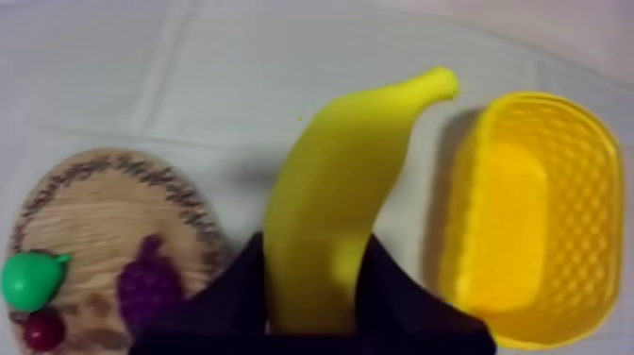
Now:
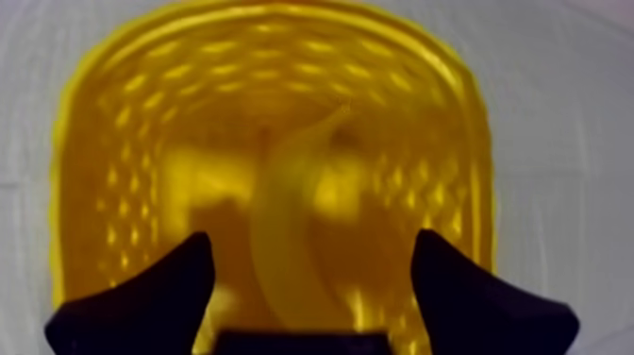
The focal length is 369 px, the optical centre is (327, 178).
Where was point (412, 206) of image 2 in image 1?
[580, 210]
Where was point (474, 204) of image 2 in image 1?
[615, 206]
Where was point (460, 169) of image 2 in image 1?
[609, 190]
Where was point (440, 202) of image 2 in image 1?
[597, 206]
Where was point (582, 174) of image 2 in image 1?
out of view
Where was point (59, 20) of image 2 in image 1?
[363, 54]
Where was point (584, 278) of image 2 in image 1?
out of view
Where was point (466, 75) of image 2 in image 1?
[616, 146]
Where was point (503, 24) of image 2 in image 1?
[616, 112]
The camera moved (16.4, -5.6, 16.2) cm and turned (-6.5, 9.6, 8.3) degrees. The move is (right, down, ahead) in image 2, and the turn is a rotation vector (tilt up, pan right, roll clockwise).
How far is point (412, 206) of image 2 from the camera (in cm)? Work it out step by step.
Match in image 1: (580, 210)
Lens distortion: too large to triangulate
Estimated depth ~ 20.4 cm
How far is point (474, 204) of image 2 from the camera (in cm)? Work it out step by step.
Match in image 1: (615, 206)
Lens distortion: too large to triangulate
Estimated depth ~ 15.9 cm
